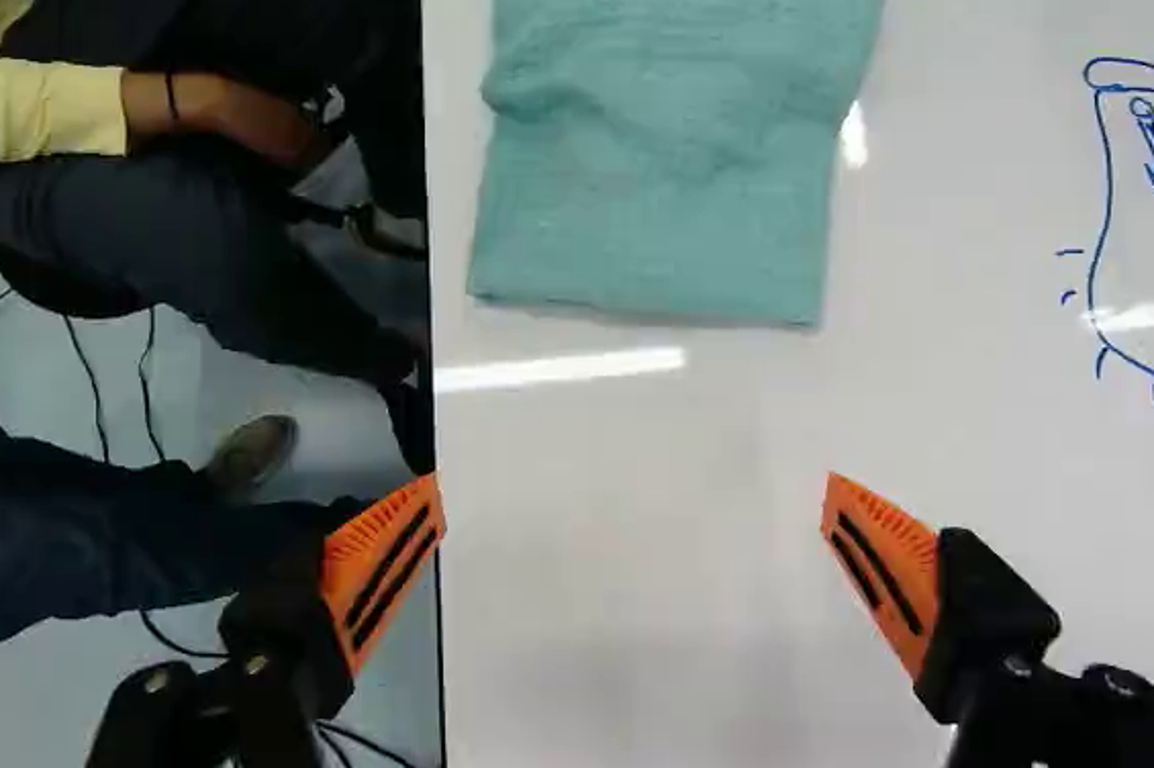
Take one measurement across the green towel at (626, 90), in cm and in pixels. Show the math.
True size ≈ 16.8 cm
Endpoints: (485, 76), (846, 114)
Apparent size = √((846 − 485)² + (114 − 76)²) = 363 px
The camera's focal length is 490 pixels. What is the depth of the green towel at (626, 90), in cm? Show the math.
Depth = focal length × true size ÷ apparent size = 490 × 16.8 ÷ 363 = 22.7 cm
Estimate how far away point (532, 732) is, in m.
0.193
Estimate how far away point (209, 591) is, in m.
0.630
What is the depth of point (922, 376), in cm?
21.2
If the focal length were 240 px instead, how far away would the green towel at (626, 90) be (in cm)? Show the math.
Depth = focal length × true size ÷ apparent size = 240 × 16.8 ÷ 363 = 11.1 cm
